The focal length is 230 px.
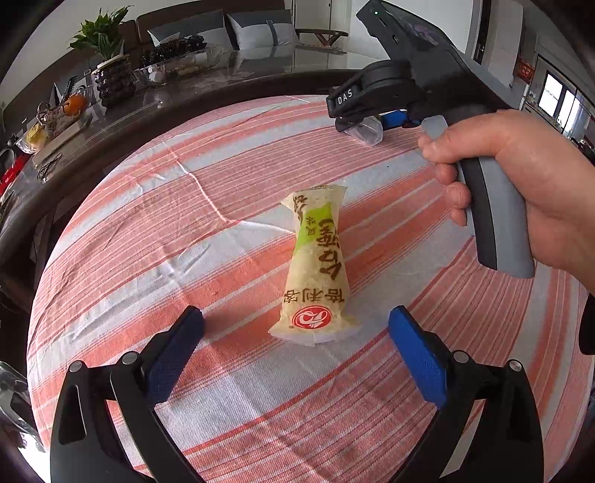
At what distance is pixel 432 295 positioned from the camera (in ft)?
0.390

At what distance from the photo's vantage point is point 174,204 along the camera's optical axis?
15.9cm

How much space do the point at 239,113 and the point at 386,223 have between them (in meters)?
0.243

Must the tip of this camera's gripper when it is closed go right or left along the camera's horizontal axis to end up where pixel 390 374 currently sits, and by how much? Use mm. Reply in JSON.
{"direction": "right", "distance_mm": 46}

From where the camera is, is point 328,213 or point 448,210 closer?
point 328,213

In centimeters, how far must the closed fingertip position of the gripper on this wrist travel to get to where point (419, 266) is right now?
8.2

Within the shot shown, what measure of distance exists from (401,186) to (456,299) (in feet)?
0.350

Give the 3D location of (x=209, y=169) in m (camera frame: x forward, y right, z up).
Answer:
(0.184, -0.077, 0.070)

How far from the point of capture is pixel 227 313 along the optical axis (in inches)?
4.41

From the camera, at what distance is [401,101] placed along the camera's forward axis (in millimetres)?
108

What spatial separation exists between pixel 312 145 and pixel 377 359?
0.195 metres

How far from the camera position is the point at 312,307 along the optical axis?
9.2 centimetres

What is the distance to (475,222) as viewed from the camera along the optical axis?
109 mm

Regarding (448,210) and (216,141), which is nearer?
(448,210)

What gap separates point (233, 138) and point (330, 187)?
0.499 feet

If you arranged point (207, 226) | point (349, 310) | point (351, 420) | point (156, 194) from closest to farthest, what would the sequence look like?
point (351, 420)
point (349, 310)
point (207, 226)
point (156, 194)

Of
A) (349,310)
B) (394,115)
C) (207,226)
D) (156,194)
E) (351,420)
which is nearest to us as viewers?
(351,420)

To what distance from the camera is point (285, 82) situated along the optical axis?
31.5cm

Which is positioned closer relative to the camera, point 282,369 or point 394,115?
point 282,369

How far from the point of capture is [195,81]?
0.323 meters

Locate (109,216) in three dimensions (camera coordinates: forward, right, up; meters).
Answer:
(0.152, -0.168, 0.028)

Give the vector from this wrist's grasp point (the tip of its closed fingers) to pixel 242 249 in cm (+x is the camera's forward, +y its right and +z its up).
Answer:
(0.6, -3.3, 3.4)

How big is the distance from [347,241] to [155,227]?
0.137 meters

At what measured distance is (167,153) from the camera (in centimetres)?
20.7

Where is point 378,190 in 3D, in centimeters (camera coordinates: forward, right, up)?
(17.3, 6.6, 4.7)

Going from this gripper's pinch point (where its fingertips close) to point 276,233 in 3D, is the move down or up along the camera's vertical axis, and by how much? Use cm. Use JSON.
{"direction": "up", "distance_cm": 4.4}

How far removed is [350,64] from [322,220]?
120.47 inches
